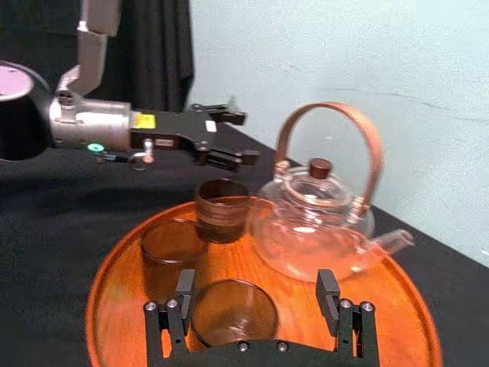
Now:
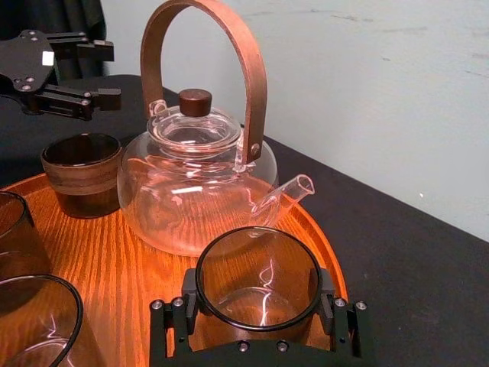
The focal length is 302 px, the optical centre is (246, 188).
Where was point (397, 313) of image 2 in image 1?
[471, 346]
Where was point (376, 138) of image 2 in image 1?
[444, 200]
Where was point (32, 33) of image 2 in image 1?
[197, 106]
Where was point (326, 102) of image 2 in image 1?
[400, 166]
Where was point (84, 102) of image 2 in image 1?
[238, 160]
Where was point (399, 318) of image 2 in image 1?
[473, 350]
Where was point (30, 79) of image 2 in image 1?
[204, 142]
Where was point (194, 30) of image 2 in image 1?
[281, 92]
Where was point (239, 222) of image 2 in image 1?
[345, 260]
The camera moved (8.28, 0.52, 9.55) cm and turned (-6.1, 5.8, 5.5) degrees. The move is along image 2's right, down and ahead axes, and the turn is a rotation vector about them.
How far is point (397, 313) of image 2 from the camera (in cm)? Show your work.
In image 1: (471, 346)
Lens distortion: small
Corrected for the turn = (471, 346) rotated by (6.1, -5.8, -5.5) degrees = (429, 280)
Parallax in y = 280 - 313 = -33 px
Pixels from centre = 280 - 188 = 92 px
Depth = (focal length * move down - pixels from centre * move ahead) / parallax = (302 * 0.52 - 92 * 9.55) / (-33) = (157.04 - 878.6) / (-33) = -721.56 / (-33) = 21.9 cm
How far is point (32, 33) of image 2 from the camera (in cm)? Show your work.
In image 1: (197, 106)
Lens distortion: small
Corrected for the turn = (197, 106) rotated by (6.1, -5.8, -5.5) degrees = (153, 75)
Parallax in x = 153 - 32 = 121 px
Pixels from centre = 153 - 246 = -93 px
Depth = (focal length * move right - pixels from centre * move ahead) / parallax = (302 * 8.28 - (-93) * 9.55) / 121 = (2500.56 - (-888.15)) / 121 = 3388.71 / 121 = 28.0 cm
